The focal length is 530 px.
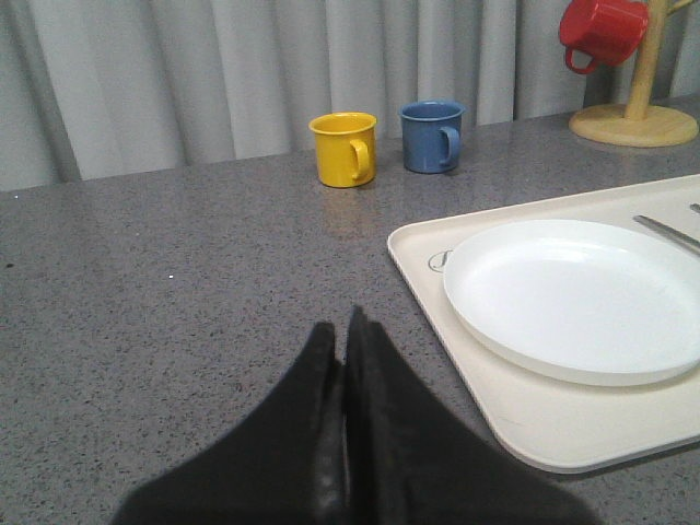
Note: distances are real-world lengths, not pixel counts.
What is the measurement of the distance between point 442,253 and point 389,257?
46 millimetres

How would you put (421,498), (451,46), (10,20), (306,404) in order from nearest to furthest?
(421,498), (306,404), (10,20), (451,46)

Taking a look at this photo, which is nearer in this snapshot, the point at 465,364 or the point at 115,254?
the point at 465,364

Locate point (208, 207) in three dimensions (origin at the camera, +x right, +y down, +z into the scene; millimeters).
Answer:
(-157, -34, 591)

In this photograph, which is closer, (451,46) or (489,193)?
(489,193)

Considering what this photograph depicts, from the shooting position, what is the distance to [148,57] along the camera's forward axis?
64.5cm

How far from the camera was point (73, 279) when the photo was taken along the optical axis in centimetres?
47.6

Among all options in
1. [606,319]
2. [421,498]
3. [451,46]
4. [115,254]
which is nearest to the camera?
[421,498]

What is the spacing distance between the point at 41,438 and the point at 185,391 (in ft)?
0.274

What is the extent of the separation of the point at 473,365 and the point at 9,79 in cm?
61.3

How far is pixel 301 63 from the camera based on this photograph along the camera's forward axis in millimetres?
701

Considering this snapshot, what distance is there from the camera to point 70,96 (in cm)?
64.5

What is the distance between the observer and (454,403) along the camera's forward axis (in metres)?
0.317

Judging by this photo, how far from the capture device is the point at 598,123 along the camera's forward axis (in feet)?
2.322

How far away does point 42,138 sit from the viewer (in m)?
0.671

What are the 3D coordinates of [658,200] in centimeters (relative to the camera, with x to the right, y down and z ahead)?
(29.6, -3.6, 51.9)

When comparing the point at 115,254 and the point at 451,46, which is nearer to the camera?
the point at 115,254

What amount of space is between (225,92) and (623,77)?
576 mm

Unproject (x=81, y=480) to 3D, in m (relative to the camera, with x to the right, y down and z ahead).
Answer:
(-0.144, 0.130, 0.290)

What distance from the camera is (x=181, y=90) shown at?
68.6 cm

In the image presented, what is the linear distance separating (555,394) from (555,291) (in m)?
0.105

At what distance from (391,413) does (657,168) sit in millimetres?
620

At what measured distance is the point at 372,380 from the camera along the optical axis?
9.0 cm
